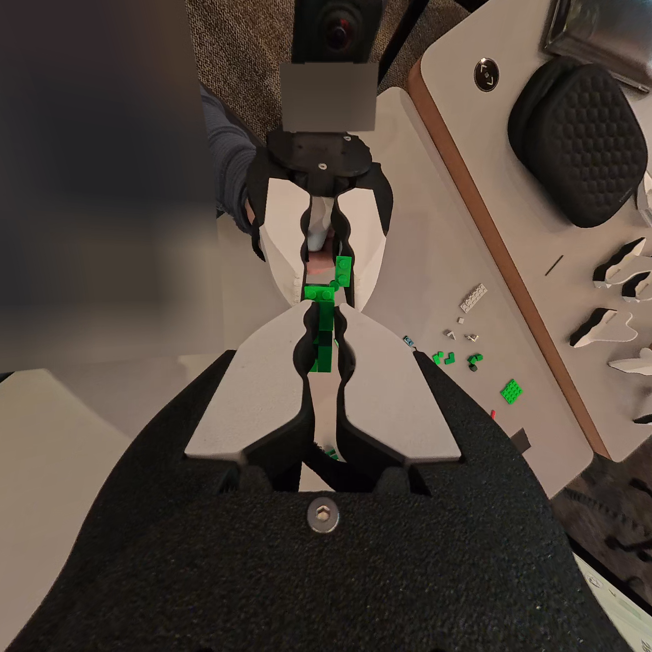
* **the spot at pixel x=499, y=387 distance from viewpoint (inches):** 18.2
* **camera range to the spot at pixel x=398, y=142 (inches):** 14.0
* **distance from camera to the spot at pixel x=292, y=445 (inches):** 2.7
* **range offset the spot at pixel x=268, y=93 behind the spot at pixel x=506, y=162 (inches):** 21.1
